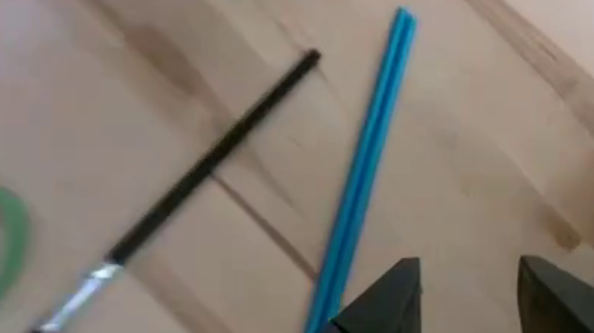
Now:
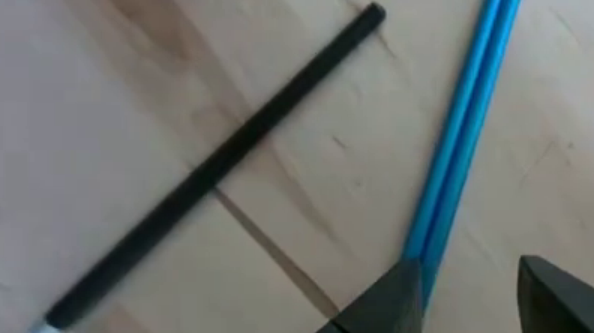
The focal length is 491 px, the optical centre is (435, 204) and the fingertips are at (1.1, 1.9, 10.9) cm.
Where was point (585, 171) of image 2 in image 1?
[467, 155]
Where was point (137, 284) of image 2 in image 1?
[167, 236]
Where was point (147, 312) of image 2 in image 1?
[176, 258]
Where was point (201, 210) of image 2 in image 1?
[204, 187]
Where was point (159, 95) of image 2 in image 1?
[175, 116]
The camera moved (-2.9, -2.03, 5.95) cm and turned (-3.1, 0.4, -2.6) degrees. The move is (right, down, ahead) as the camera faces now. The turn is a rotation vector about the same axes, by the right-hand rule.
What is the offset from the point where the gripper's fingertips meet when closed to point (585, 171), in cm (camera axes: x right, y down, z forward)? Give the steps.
Match in image 1: (467, 155)
Lens distortion: small
With the camera's turn undone = (467, 155) rotated by (3.1, -0.4, 2.6) degrees = (467, 129)
Shift in x = 467 - 585 = -118 px
Pixels from centre = 467 - 435 = 32 px
Depth = (focal length · move right - pixels from centre · move ahead) / shift = (491 · (-2.9) - 32 · 5.95) / (-118) = (-1423.9 - 190.4) / (-118) = -1614.3 / (-118) = 13.7 cm
Right of the camera = (x - centre x) · depth / focal length = (585 - 435) · 13.7 / 491 = 4.2 cm
Down from the camera = (y - centre y) · depth / focal length = (171 - 204) · 13.7 / 491 = -0.9 cm
Offset = (right, down, depth) - fingertips = (4.2, -0.9, 13.7) - (1.1, 1.9, 10.9) = (3.1, -2.8, 2.8) cm
Would the fingertips close on that exact spot? no
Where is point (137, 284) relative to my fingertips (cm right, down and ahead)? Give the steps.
Match in image 1: (167, 236)
Lens distortion: small
With the camera's turn undone = (167, 236) rotated by (3.1, -0.4, 2.6) degrees = (162, 197)
Shift in y = 197 - 284 = -87 px
Pixels from centre = 197 - 204 = -7 px
Depth = (focal length · move down - pixels from centre · move ahead) / shift = (491 · (-2.03) - (-7) · 5.95) / (-87) = (-996.73 - (-41.65)) / (-87) = -955.08 / (-87) = 11.0 cm
Right of the camera = (x - centre x) · depth / focal length = (137 - 435) · 11.0 / 491 = -6.7 cm
Down from the camera = (y - centre y) · depth / focal length = (284 - 204) · 11.0 / 491 = 1.8 cm
Offset = (right, down, depth) - fingertips = (-6.7, 1.8, 11.0) - (1.1, 1.9, 10.9) = (-7.8, -0.1, 0.1) cm
Would the fingertips close on that exact spot? no
